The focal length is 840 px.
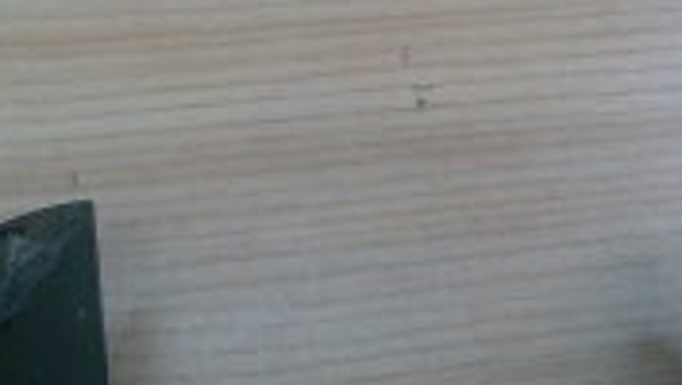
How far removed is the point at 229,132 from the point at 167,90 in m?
0.01

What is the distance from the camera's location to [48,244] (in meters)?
0.08

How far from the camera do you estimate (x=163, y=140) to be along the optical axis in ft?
0.39

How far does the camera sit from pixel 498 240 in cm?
11.2

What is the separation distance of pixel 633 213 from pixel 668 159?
0.01 m

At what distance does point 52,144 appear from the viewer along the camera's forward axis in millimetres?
119

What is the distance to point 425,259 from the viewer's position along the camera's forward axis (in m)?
0.11

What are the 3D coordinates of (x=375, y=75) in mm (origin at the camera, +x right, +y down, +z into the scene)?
(5, -17, 125)

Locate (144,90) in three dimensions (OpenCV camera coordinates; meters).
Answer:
(-0.029, -0.015, 0.123)

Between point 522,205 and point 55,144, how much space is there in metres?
0.07

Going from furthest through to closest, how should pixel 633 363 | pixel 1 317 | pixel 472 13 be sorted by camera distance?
pixel 472 13 → pixel 633 363 → pixel 1 317

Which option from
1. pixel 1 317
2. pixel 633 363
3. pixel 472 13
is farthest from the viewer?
pixel 472 13

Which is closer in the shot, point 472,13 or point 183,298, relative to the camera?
point 183,298

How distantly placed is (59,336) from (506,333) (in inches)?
2.15

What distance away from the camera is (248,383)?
0.10 meters

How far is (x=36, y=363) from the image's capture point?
0.241 ft

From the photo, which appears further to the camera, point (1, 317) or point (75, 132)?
point (75, 132)

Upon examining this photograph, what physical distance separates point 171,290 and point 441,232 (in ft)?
0.12

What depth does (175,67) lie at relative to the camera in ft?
0.41

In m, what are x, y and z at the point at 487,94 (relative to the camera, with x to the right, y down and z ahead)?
(0.021, -0.014, 0.123)

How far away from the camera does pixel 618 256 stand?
110 millimetres

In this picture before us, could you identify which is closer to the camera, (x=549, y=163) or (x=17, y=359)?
(x=17, y=359)

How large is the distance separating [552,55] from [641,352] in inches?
1.85
